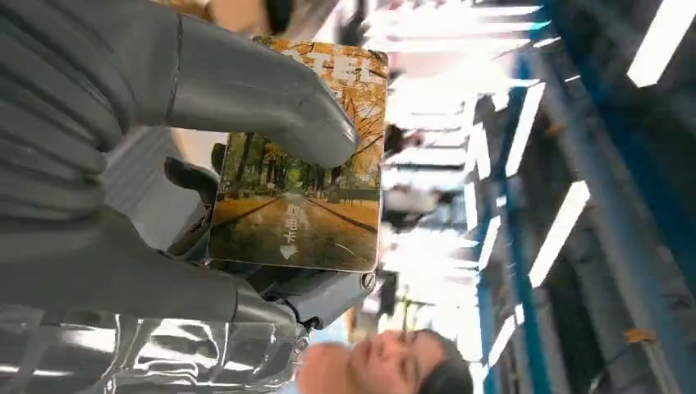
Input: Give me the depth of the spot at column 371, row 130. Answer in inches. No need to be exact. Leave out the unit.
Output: 5
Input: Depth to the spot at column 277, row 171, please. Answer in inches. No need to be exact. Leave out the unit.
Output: 5
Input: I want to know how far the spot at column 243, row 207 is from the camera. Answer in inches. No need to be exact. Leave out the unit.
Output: 5
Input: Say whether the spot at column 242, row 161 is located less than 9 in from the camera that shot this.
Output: yes
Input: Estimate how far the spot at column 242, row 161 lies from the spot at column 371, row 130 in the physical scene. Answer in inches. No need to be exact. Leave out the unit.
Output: 2
